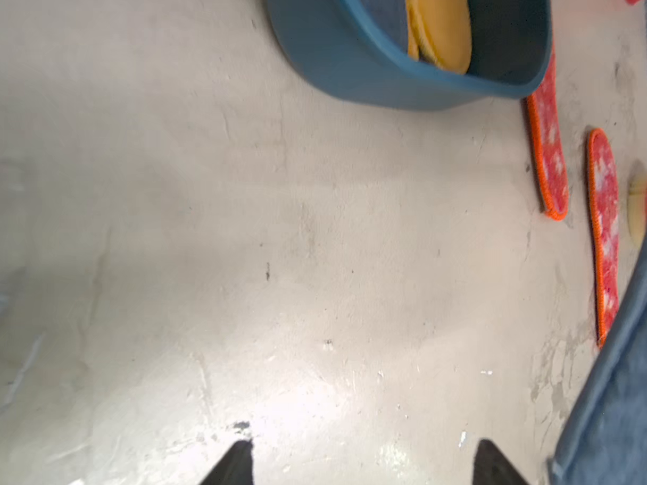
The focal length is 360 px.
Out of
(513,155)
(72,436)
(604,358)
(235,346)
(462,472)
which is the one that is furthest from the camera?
(513,155)

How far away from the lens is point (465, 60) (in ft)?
0.723

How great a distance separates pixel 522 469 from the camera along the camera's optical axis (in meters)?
0.281

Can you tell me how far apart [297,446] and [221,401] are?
4.7 centimetres

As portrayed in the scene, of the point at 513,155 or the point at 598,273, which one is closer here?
the point at 513,155

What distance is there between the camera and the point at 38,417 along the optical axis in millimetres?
133

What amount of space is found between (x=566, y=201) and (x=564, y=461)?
0.896ft

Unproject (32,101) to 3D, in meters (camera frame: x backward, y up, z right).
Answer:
(-0.137, 0.045, -0.099)

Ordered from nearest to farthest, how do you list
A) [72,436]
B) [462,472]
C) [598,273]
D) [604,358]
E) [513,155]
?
[604,358] < [72,436] < [462,472] < [513,155] < [598,273]

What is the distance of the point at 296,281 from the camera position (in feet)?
0.603

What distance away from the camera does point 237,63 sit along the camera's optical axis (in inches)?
6.84

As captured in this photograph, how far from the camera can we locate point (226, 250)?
0.167 meters

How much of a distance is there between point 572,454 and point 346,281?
125mm

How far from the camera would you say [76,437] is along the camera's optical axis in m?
0.138

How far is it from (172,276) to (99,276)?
24mm

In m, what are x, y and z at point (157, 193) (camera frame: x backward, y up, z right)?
(-0.155, 0.018, -0.066)

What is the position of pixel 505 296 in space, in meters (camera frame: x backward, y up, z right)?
(-0.279, -0.042, 0.151)

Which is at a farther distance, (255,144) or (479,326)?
(479,326)

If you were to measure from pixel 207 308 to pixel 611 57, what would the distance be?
1.833 feet

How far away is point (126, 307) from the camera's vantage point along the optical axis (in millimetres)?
147

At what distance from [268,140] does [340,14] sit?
0.065 m

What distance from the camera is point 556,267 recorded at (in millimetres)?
328
